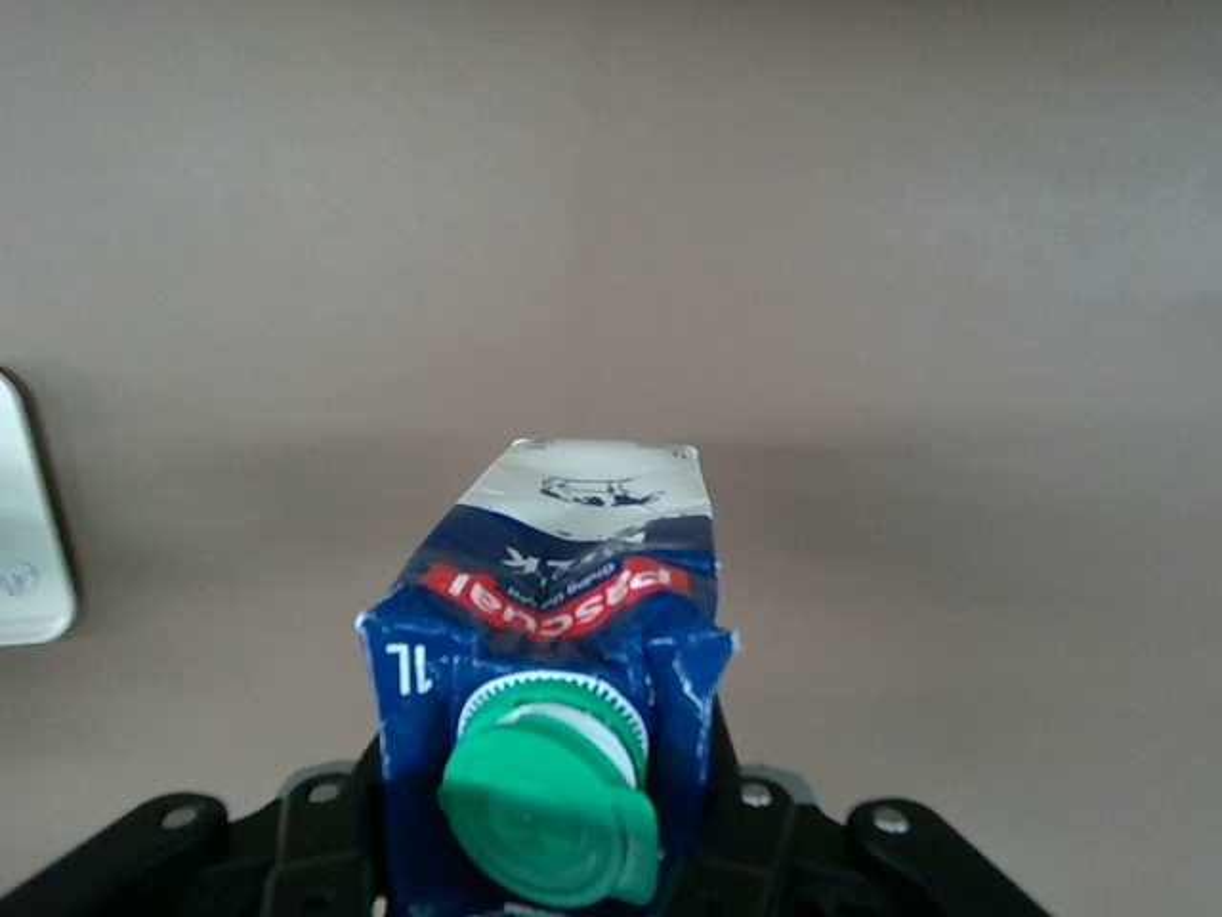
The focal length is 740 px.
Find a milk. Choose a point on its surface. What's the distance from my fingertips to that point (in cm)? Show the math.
Where the fingertips would meet: pixel (567, 730), depth ≈ 16.4 cm
Milk: pixel (554, 595), depth ≈ 12.4 cm
Forward = object depth - fingertip depth = 12.4 - 16.4 = -4.0 cm
Right of the fingertips ≈ 0.1 cm
Down from the fingertips ≈ -3.7 cm
Distance = √(forward² + right² + down²) = √((-4.0)² + 0.1² + (-3.7)²) = 5.4 cm
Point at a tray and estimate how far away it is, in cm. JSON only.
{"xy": [23, 535], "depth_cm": 55.6}
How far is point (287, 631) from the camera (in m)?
0.582
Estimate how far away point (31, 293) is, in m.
0.521
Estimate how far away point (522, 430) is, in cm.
54.3
